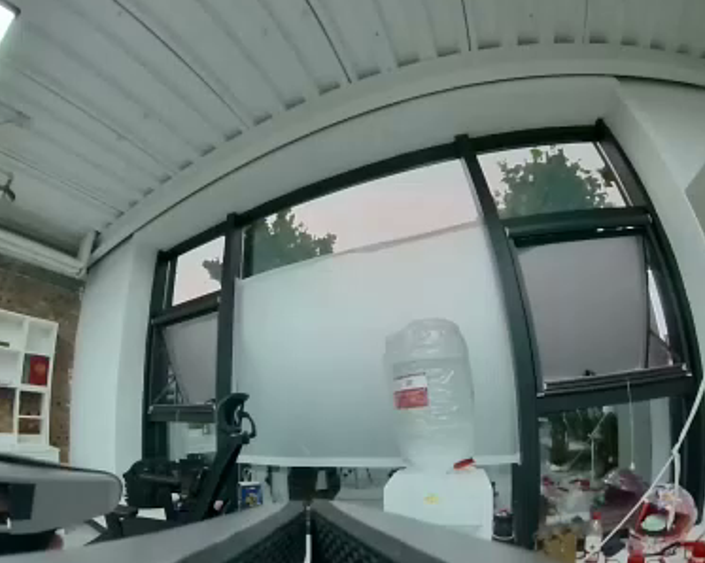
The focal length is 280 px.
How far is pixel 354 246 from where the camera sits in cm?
173.5

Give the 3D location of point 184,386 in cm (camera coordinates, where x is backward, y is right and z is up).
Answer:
(-181.1, -127.0, -74.8)

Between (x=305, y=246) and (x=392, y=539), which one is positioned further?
(x=305, y=246)

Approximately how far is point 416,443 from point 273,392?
1079 millimetres

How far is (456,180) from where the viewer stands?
1.711 meters

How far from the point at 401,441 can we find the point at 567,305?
1.105 m

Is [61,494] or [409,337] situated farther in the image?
[409,337]

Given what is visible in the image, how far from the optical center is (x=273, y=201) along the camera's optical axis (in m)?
2.087

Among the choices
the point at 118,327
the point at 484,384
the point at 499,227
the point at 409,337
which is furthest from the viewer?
the point at 118,327

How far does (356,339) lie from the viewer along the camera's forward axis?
150.9 cm

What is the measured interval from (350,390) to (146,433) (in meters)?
1.758

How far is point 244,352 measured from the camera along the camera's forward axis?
1733 millimetres

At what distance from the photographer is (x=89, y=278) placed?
2.377 meters

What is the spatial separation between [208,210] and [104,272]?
4.500 ft

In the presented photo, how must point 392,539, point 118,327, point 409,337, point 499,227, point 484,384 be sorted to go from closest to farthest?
1. point 392,539
2. point 409,337
3. point 484,384
4. point 499,227
5. point 118,327

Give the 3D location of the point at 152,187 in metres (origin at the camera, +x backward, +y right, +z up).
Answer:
(-2.067, -1.602, 0.867)

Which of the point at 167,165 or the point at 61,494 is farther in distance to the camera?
the point at 167,165

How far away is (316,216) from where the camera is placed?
6.437 feet

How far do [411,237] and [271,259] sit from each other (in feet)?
3.109

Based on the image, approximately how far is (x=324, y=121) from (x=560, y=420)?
6.980 ft

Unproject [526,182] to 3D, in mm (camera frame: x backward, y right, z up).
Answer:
(-1564, 977, 593)

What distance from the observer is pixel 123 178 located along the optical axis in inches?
74.76

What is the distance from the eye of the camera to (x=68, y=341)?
205.5 cm
